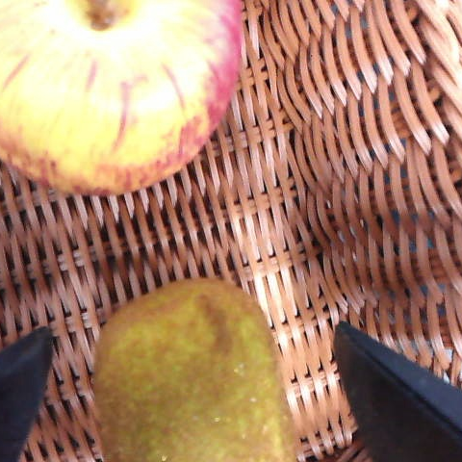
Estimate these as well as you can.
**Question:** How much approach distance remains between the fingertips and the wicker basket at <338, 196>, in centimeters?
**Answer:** 3.4 centimeters

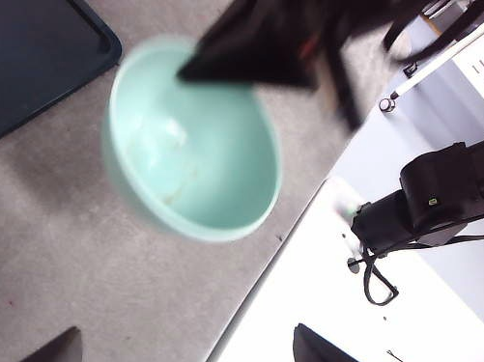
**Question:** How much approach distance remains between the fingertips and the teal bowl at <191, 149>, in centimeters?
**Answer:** 23.9 centimeters

